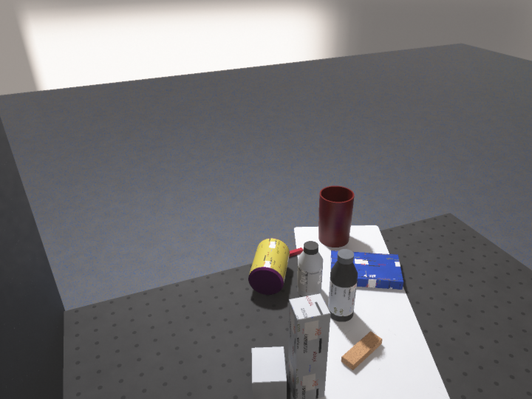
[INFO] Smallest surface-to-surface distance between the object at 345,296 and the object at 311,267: 0.037 m
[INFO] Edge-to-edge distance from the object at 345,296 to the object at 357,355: 0.052 m
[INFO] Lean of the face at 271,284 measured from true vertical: 0 deg
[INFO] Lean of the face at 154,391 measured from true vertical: 90 deg
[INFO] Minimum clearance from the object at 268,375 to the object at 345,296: 0.147 m
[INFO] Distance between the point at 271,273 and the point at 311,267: 0.082 m
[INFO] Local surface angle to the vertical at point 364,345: 90 deg
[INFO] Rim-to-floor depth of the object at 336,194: 0.124 m
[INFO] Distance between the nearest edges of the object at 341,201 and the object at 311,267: 0.136 m
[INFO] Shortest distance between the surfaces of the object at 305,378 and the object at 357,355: 0.055 m
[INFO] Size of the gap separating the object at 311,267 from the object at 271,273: 0.026 m
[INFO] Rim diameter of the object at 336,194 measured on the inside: 0.074 m
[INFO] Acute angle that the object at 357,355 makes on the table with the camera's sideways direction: 43 deg
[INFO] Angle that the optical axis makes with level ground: 30 deg
